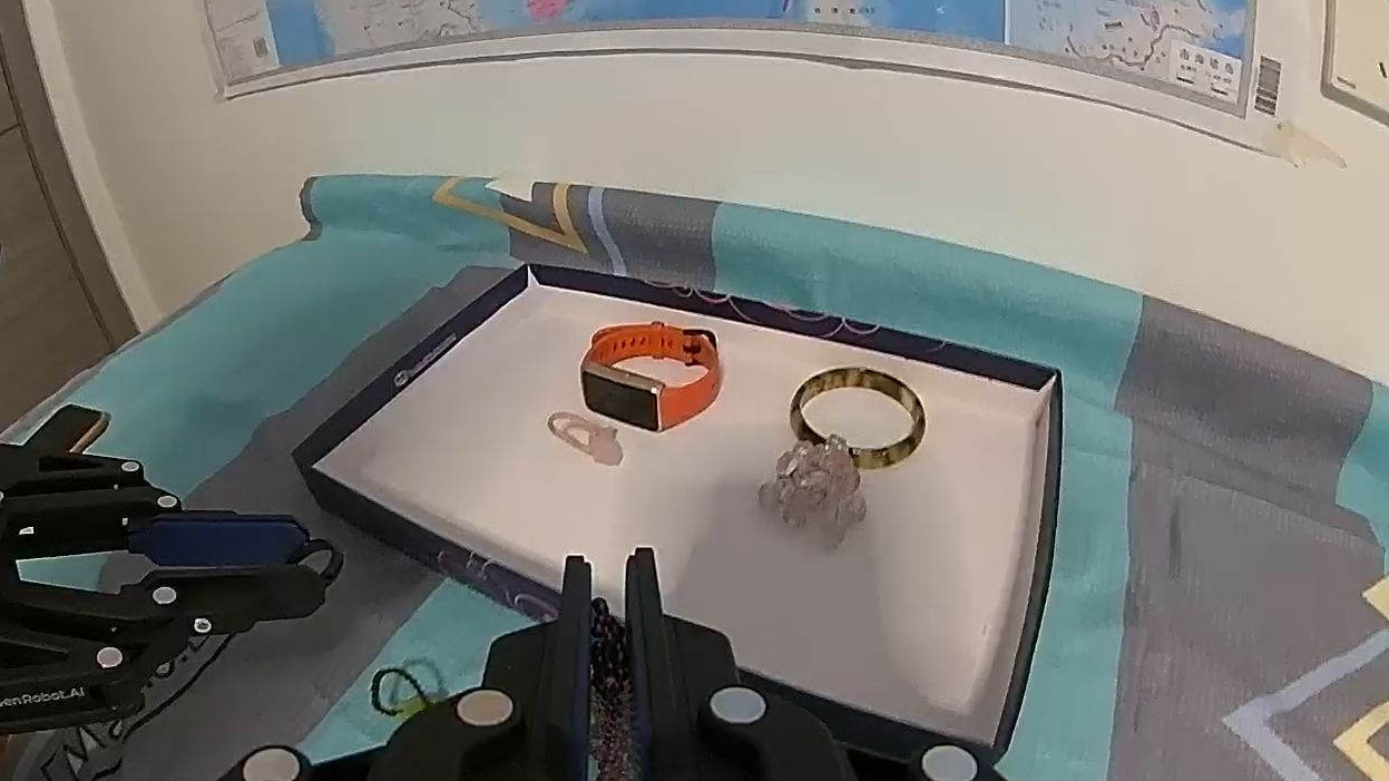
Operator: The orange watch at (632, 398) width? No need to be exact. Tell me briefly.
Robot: The orange watch at (632, 398) measures 63 mm across.
